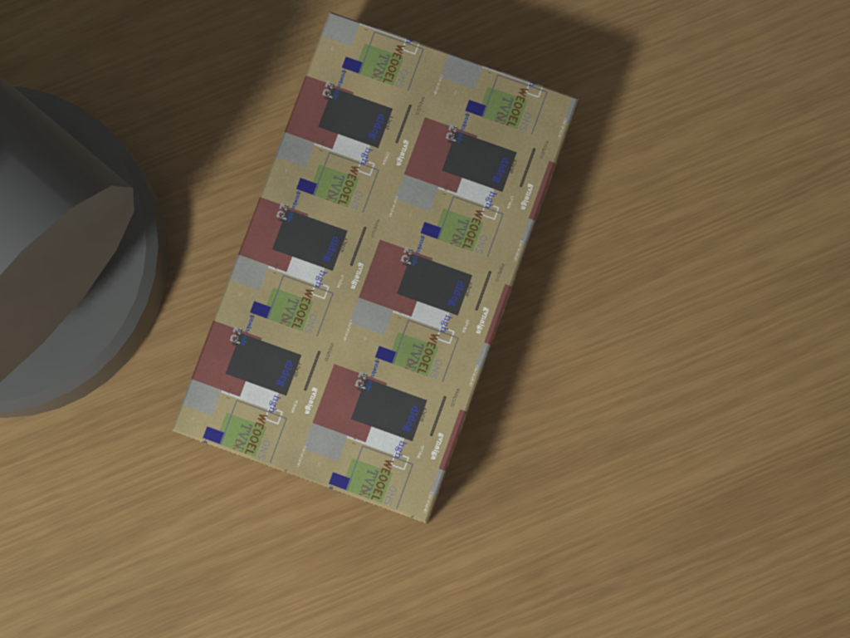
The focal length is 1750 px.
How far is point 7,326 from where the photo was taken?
58.1 cm

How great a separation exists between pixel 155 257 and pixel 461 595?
0.182 metres

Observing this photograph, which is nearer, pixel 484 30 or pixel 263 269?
pixel 263 269

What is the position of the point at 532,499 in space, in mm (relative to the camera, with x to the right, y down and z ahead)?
(43, 73, 708)

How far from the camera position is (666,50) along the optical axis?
0.730m

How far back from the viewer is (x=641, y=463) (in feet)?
2.328

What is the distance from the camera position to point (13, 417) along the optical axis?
71.5 cm

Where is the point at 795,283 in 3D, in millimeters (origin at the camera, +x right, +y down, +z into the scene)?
(152, -14, 718)

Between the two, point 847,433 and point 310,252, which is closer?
point 310,252

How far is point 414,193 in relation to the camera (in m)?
0.666

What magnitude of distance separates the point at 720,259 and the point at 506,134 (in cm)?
11.3

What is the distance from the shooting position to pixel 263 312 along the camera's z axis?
0.661 m

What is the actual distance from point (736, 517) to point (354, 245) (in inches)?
7.55

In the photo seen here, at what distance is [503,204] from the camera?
26.19 inches

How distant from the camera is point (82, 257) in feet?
1.962

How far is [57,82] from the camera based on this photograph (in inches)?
28.79

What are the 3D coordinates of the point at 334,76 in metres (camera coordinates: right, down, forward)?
(-0.035, -0.093, 0.672)

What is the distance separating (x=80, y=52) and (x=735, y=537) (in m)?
0.336

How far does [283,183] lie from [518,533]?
0.171m

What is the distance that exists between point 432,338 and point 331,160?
3.08 inches
